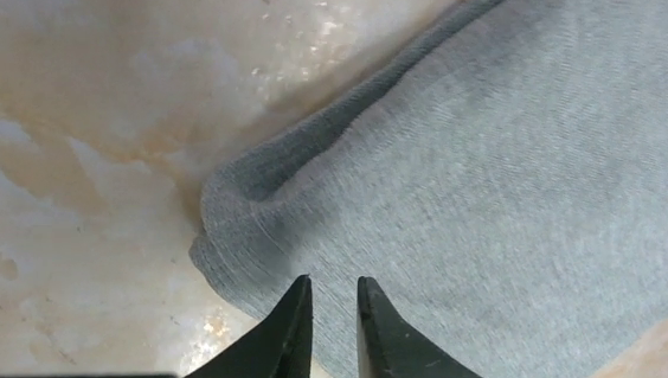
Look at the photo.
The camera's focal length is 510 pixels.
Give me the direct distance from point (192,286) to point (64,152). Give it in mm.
57
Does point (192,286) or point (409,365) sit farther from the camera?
point (192,286)
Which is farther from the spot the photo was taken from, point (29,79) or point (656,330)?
point (656,330)
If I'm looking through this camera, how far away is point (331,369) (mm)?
205
